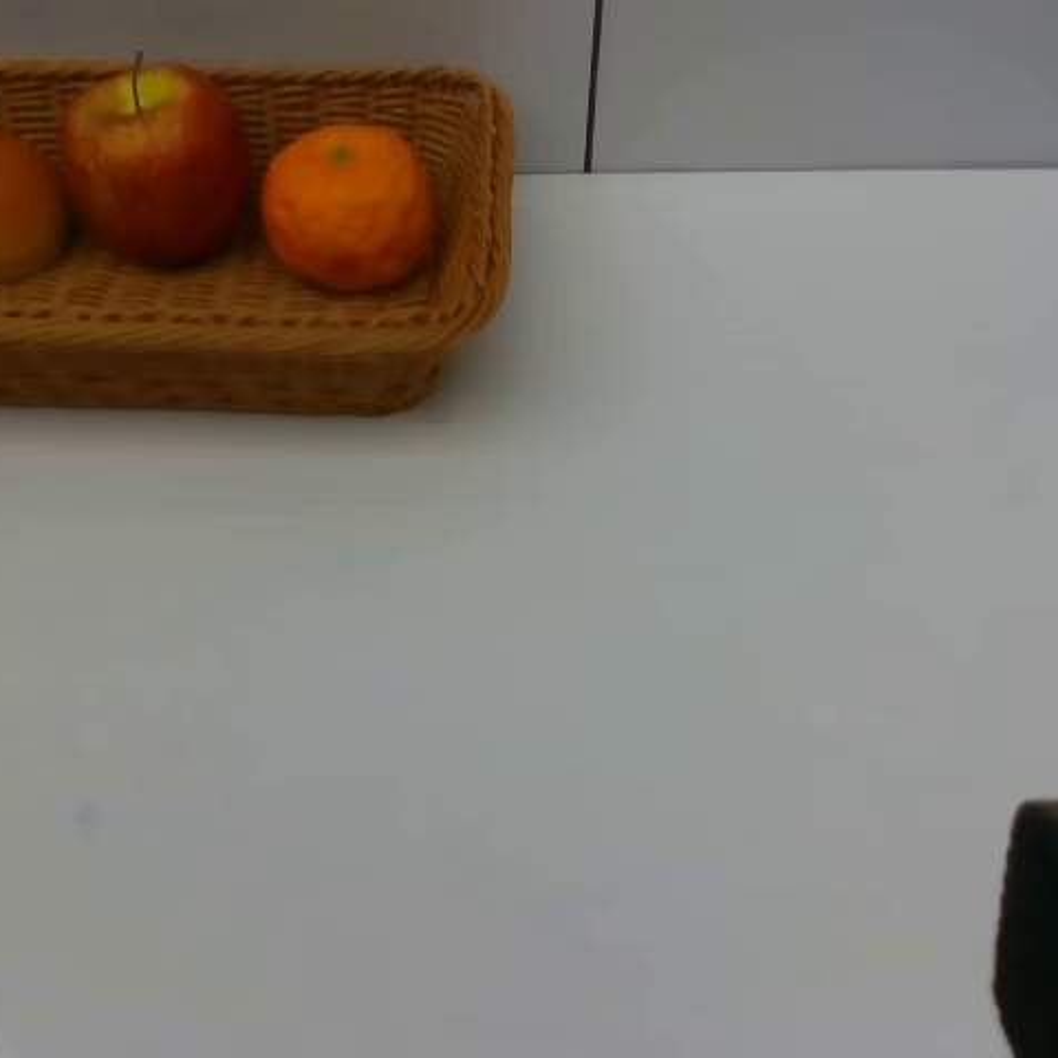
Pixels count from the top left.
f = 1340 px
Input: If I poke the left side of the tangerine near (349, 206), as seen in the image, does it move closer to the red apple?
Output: No
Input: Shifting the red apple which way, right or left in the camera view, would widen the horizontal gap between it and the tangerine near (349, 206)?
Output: Left
